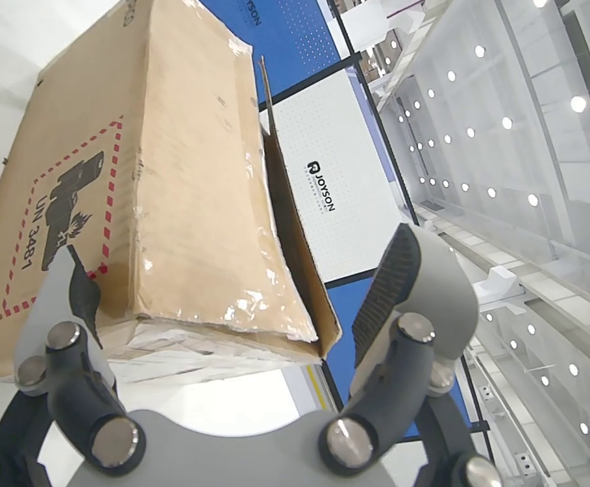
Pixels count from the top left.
Q1. Pick the nearer of point <448, 173> and point <8, 469>.
A1. Point <8, 469>

Q2. does the camera sit more than 26 feet from point <503, 10>
Return a boolean.
A2. False

Q3. How long would a straight line from point <344, 51> to point <372, 219> be?
A3. 4.0 feet

Q4. How far from the camera would you say point <165, 395> is?
A4. 1.0 feet

Q5. At what distance from the camera does point <344, 51> appear?
A5. 6.5 feet

